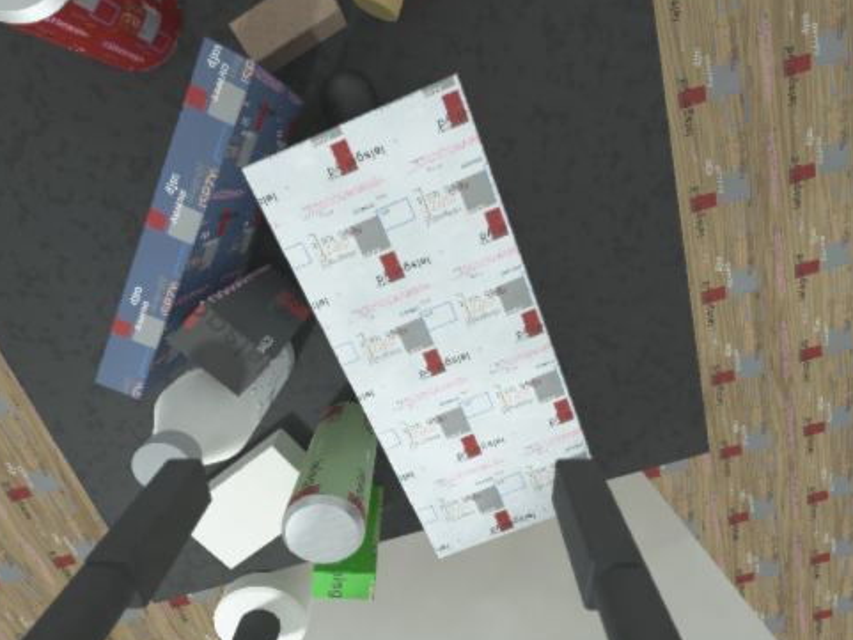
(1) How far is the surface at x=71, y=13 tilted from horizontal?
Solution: ~90 degrees
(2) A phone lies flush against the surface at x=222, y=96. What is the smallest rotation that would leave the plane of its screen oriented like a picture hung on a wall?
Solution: ~90 degrees
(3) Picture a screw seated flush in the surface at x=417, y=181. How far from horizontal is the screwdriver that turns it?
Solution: ~90 degrees
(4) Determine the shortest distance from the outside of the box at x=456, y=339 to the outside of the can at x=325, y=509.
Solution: ~0.034 m
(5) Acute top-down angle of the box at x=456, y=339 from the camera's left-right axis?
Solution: ~68 degrees
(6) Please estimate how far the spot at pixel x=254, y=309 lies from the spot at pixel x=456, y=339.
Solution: ~0.135 m
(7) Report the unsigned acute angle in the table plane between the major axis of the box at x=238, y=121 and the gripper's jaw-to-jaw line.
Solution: ~63 degrees
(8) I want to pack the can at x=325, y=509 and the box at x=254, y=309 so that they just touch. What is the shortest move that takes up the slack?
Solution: ~0.073 m
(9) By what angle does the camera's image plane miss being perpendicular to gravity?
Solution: ~17 degrees
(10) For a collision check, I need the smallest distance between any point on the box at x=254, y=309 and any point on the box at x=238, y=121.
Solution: ~0.008 m
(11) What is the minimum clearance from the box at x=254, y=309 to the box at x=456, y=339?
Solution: ~0.038 m
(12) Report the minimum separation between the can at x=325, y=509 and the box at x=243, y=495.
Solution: ~0.021 m
